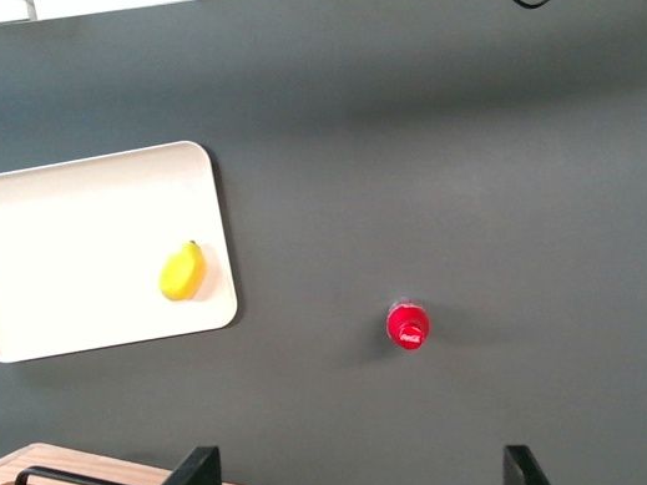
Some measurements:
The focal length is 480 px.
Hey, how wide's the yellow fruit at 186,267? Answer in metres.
Maybe 0.053 metres.
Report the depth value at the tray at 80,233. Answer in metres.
Estimated at 0.683 metres.
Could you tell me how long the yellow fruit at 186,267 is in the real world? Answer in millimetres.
I'd say 84 millimetres.
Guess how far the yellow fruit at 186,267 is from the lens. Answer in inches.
I'd estimate 25.8 inches.
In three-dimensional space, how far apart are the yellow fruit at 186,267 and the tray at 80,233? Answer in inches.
Somewhere around 6.9 inches.
